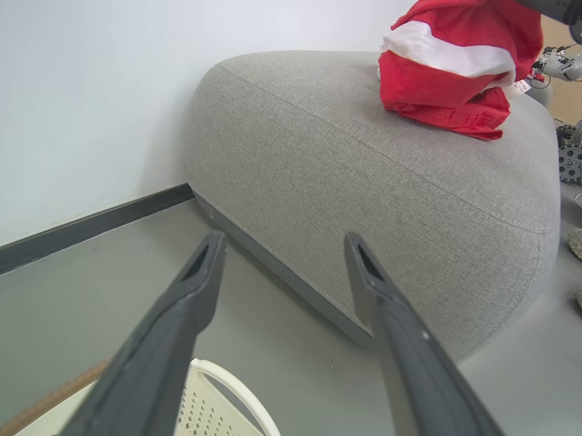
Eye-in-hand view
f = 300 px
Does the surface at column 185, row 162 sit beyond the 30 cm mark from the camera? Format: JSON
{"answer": true}

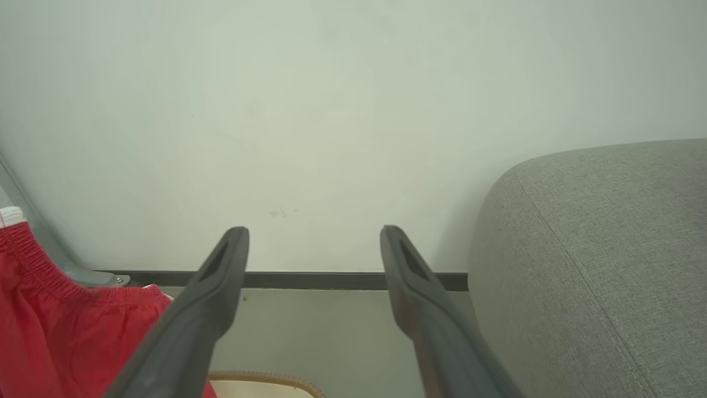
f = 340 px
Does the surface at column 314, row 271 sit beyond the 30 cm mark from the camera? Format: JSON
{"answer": true}

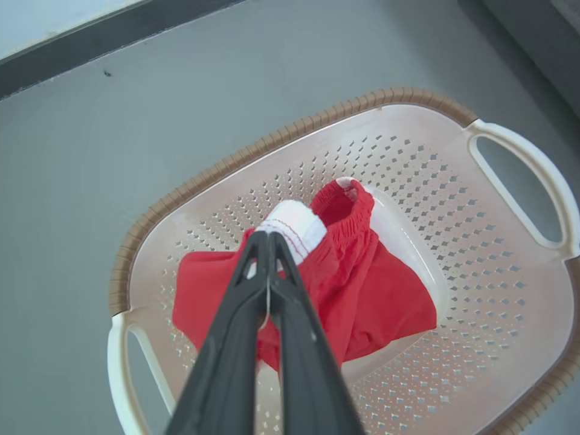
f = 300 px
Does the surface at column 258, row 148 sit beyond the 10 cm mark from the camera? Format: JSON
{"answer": true}

